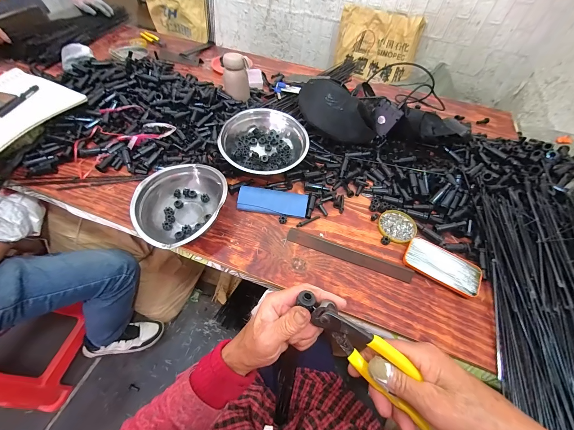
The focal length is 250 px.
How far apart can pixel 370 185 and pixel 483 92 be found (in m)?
1.55

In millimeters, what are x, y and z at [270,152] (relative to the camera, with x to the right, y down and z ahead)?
(-45, -171, 671)

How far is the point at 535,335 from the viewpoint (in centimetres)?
43.8

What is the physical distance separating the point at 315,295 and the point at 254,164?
43.2 cm

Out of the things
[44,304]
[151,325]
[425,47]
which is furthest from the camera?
[425,47]

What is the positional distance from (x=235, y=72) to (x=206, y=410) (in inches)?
32.52

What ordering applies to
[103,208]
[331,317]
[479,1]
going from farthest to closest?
[479,1] → [103,208] → [331,317]

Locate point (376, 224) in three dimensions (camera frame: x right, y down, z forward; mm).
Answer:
(211, 23, 579)

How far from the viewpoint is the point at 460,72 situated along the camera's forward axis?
1.53m

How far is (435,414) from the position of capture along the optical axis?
20.8 centimetres

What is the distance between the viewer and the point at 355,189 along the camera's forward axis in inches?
25.22

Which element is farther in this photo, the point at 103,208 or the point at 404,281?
the point at 103,208

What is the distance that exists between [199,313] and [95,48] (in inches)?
49.70

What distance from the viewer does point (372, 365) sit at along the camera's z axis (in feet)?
0.80

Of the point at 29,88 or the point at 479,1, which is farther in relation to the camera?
the point at 479,1

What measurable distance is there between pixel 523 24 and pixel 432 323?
1.77 m

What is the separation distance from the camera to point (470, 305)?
0.49 metres

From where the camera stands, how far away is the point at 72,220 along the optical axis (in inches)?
30.50

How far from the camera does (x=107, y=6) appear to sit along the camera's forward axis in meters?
1.17

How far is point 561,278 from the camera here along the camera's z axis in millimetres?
474

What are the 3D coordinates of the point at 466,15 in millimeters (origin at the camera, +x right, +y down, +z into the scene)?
(981, -1088, 1341)

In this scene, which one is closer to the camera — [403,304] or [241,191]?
[403,304]

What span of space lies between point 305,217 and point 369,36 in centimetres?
140.4
